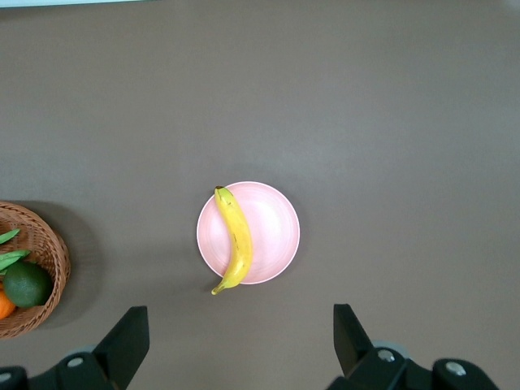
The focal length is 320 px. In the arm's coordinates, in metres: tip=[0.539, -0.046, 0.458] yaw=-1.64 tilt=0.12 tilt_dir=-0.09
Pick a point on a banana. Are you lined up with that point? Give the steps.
Banana: at (239, 231)
Where the gripper would land: (254, 226)
Offset right in the picture: about -0.028 m
Offset up in the picture: about -0.007 m
Picture right, in the arm's axes = (cos(yaw), sin(yaw)) = (cos(-1.64), sin(-1.64)) = (-0.069, -0.998)
Picture up, in the arm's axes = (-sin(yaw), cos(yaw)) = (0.998, -0.069)
Move = offset right * picture right + offset up * picture up = -0.028 * (-0.069, -0.998) + (-0.007) * (0.998, -0.069) = (-0.005, 0.028) m
Goal = tip + move = (0.539, -0.046) + (-0.005, 0.028) = (0.534, -0.018) m
Length of the move = sqrt((-0.005)^2 + 0.028^2) = 0.028 m
Lined up (within 0.02 m)? 0.028 >= 0.02, so no
